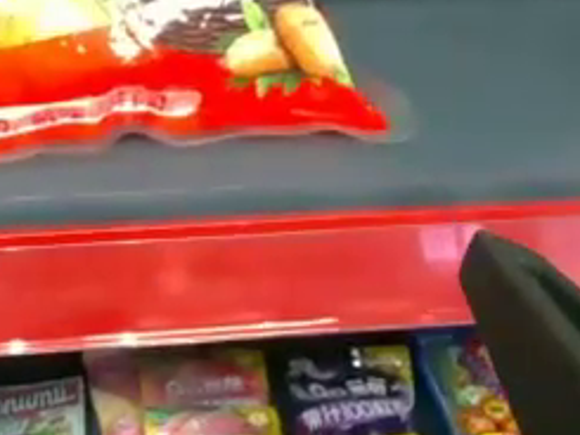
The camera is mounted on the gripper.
**Depth to point 531,372, please. In cm, please. Reply in plain English.**
The depth is 11.8 cm.

**At what distance from the camera does point 27,102 appear, in cm? Reply in plain English.**
Its depth is about 24.8 cm.

**What distance separates point 124,391 from the camera, in cm? Reply in plain English.**
I'd estimate 65.6 cm.

**Does point 190,3 sit beyond the 12 cm mark from the camera?**
Yes

**Tell me whether point 91,410 is closer to the camera than point 181,62.**
No

**Please compute the straight-line distance between point 27,102 and point 31,429. In cm, please. Reply in plain English.**
43.9 cm or so.

**Let me know the depth of point 31,429. In cm, please. Reply in plain English.**
61.0 cm from the camera.

**What is the direct line distance between point 190,3 and point 181,62, in cm? Reply in plain English.**
About 1.8 cm.

